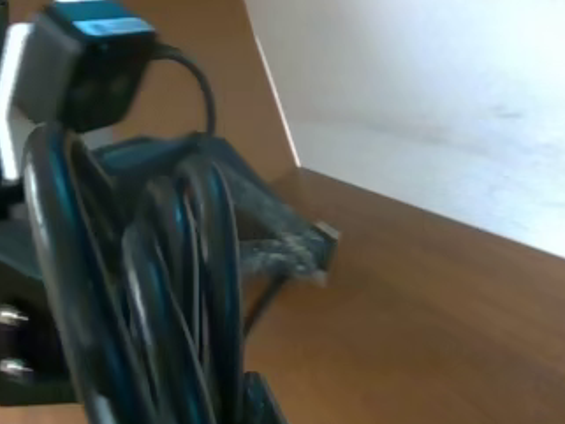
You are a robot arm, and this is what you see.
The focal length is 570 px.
How far apart, point to point, are point x=23, y=403 and point x=34, y=396? (in mm)
5
farther from camera: point x=477, y=199 than point x=34, y=396? (Y/N)
Y
Which is farther out, point x=250, y=94 or point x=104, y=97?
point x=250, y=94
What is the depth value of point x=23, y=403? (in mm)
181
Compute the depth difference, point x=409, y=317 minus point x=74, y=240. (in mm)
617
